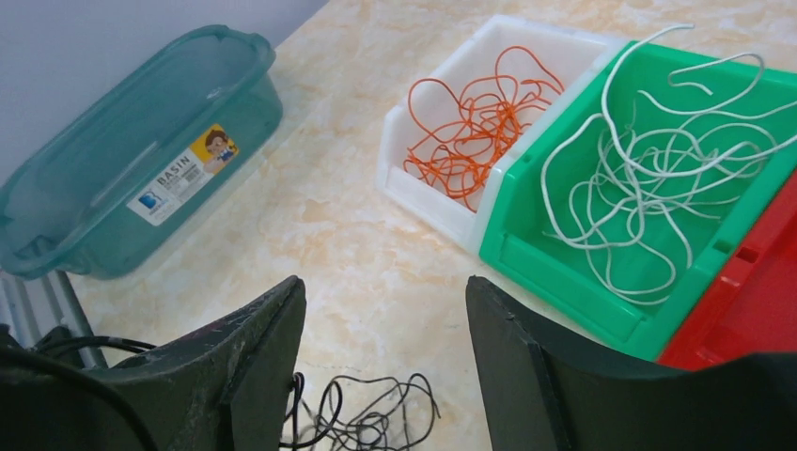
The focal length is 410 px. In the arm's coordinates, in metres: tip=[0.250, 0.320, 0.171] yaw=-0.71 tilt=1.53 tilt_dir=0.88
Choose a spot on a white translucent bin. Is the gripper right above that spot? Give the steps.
White translucent bin: pixel (573, 52)
Where the gripper would land: (469, 399)
Gap right in the picture ≈ 0.122 m
Gap up in the picture ≈ 0.223 m
Picture right, in the arm's axes = (cos(yaw), sin(yaw)) = (cos(-0.71), sin(-0.71)) = (0.758, -0.652)
Picture up, in the arm's axes = (-sin(yaw), cos(yaw)) = (0.652, 0.758)
Move = gap right × picture right + gap up × picture up = 0.122 × (0.758, -0.652) + 0.223 × (0.652, 0.758) = (0.238, 0.089) m
New position = tip + move = (0.250, 0.320) + (0.238, 0.089) = (0.488, 0.409) m
Distance to move = √(0.238² + 0.089²) = 0.254 m
Lined up (within 0.02 m)? 0.254 ≥ 0.02, so no
